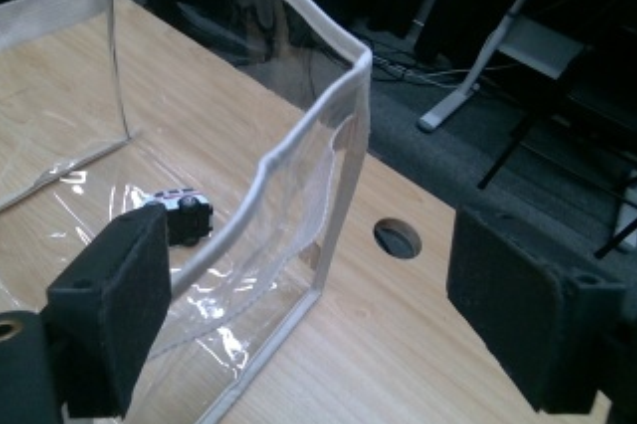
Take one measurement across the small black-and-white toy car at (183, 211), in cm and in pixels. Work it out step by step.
Real size ≈ 4.7 cm
Opposite edges: (172, 189), (198, 238)
Size in pixels = √((198 − 172)² + (238 − 189)²) = 55 px
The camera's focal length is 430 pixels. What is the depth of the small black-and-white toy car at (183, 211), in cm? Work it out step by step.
Depth = focal length × real size / size in pixels = 430 × 4.7 / 55 = 36.7 cm
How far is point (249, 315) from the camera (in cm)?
34.0
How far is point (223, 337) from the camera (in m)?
0.323
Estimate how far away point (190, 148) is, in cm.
44.9
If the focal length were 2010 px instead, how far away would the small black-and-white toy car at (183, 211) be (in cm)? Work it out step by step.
Depth = focal length × real size / size in pixels = 2010 × 4.7 / 55 = 171.8 cm
